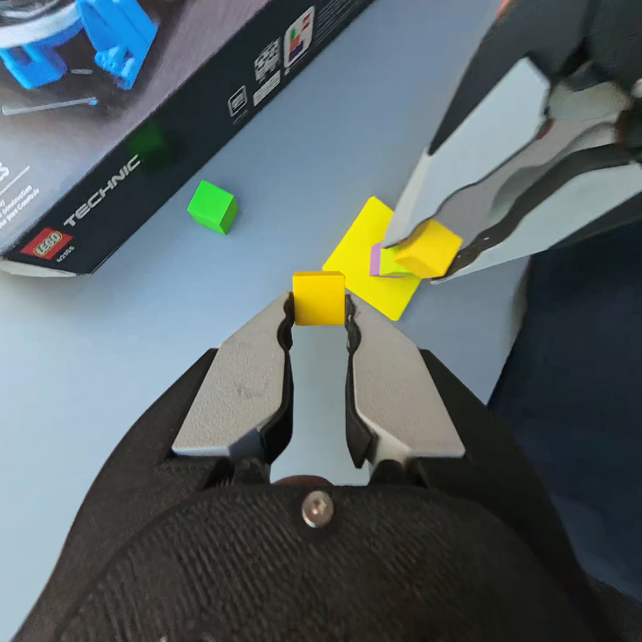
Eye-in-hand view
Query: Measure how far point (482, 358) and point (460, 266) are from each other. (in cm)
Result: Somewhere around 14.4 centimetres.
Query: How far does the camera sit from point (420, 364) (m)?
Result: I'd estimate 0.088 metres.
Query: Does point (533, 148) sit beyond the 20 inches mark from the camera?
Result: no
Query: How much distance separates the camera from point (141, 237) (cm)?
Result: Looks like 21.6 centimetres.
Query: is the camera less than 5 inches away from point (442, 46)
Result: no
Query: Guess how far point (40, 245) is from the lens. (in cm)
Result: Roughly 15.7 centimetres.
